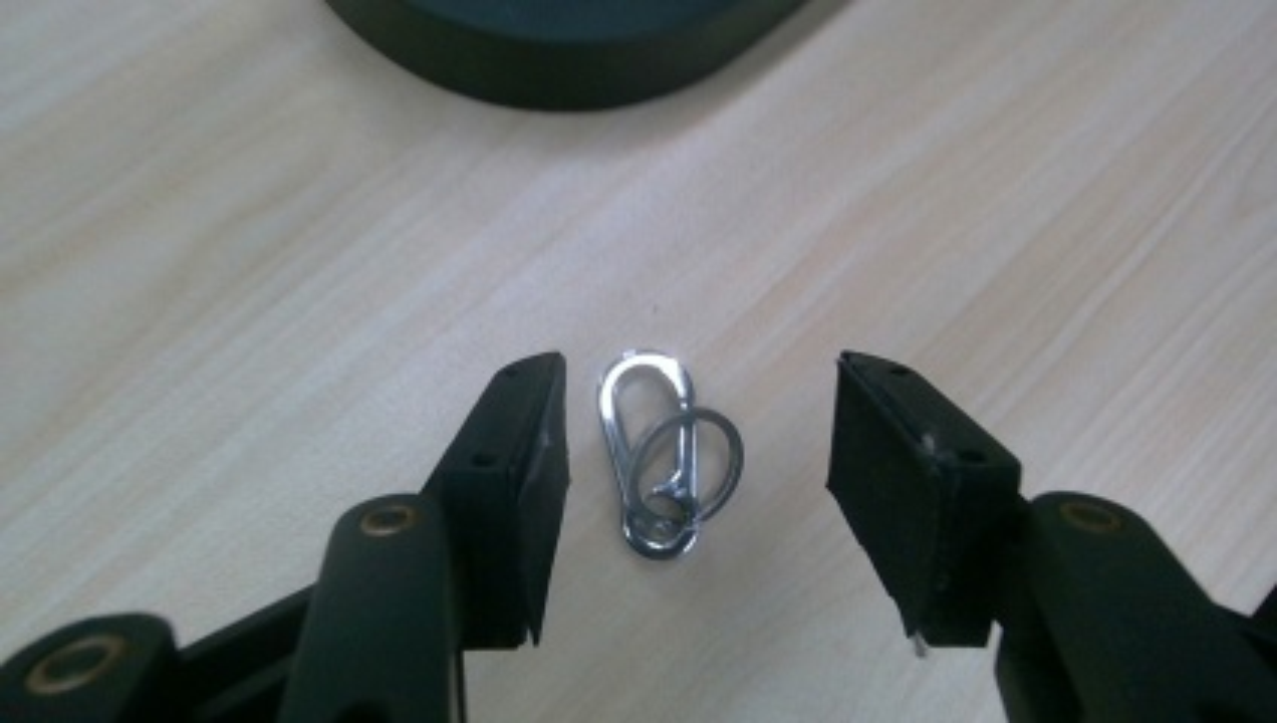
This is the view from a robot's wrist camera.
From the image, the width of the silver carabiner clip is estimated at 31 millimetres.
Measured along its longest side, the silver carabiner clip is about 46 millimetres.
